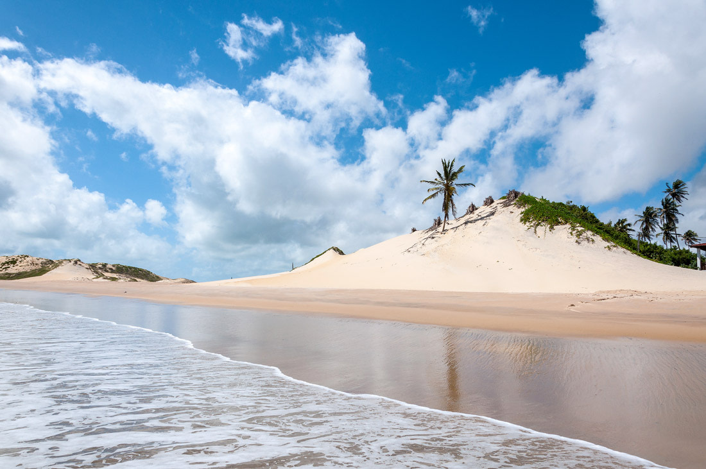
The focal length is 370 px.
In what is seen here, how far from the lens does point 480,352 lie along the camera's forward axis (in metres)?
6.73

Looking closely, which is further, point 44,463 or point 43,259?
point 43,259

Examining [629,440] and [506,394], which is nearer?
[629,440]

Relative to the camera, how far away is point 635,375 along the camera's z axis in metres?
5.02

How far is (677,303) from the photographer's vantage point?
458 inches

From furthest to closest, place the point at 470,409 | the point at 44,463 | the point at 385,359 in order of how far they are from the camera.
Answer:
the point at 385,359 > the point at 470,409 > the point at 44,463

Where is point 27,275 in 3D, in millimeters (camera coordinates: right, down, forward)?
(-54508, 6874, 61812)

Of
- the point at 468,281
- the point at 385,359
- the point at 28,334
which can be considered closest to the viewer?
the point at 385,359

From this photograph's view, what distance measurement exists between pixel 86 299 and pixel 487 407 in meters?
26.5

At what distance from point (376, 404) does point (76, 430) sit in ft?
9.33

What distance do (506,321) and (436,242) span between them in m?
24.6

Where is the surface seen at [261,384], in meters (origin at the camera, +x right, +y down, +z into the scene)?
(-1.20, 1.97, 4.84)

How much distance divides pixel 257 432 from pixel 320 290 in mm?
21354

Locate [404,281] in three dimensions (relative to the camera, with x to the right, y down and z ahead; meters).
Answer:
(3.90, 3.59, 27.89)

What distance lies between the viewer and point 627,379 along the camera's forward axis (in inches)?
191

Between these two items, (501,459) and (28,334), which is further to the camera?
(28,334)

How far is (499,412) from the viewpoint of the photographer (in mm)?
3789

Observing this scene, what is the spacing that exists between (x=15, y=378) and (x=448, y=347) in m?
6.84

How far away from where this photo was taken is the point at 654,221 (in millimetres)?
67750

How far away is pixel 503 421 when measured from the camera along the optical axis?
3.54 metres

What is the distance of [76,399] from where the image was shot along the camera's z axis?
165 inches

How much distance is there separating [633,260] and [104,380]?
3321cm

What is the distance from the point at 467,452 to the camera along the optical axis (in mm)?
2844
